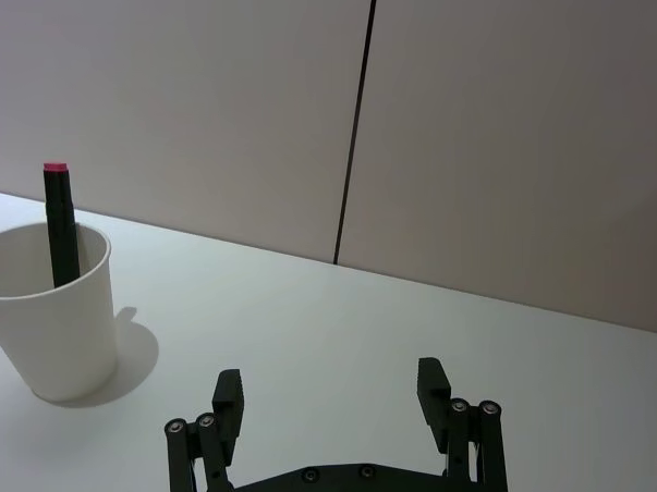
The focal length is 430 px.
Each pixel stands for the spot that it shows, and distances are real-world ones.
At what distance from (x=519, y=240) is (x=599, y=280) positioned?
9.1 centimetres

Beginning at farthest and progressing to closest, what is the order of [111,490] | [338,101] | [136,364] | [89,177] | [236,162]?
[89,177], [236,162], [338,101], [136,364], [111,490]

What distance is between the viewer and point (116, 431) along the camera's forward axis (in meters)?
0.305

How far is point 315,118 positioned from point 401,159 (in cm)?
9.0

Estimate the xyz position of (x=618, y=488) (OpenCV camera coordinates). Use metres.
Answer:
(0.213, 0.179, 0.316)

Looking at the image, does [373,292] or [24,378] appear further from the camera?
[373,292]

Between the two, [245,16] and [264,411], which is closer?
[264,411]

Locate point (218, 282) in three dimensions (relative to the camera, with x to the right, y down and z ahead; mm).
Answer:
(-114, 38, 443)

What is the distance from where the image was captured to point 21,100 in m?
0.468

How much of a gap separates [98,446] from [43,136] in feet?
1.222

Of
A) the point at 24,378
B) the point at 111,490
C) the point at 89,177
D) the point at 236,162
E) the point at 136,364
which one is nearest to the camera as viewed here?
the point at 111,490

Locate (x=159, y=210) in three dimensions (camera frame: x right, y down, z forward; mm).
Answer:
(-202, -42, 508)

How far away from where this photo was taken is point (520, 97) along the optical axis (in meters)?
0.352

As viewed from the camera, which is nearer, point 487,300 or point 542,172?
point 542,172

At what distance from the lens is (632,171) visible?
1.186 ft

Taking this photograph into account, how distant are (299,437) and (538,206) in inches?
11.54

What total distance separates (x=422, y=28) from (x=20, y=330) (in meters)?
0.358

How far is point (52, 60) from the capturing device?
17.07 inches

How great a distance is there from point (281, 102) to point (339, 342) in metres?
0.231

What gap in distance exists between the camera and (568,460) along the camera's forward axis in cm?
32.8

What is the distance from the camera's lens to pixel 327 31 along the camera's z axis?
0.361 metres

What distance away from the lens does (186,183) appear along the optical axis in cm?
47.8

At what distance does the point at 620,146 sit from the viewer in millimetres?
353
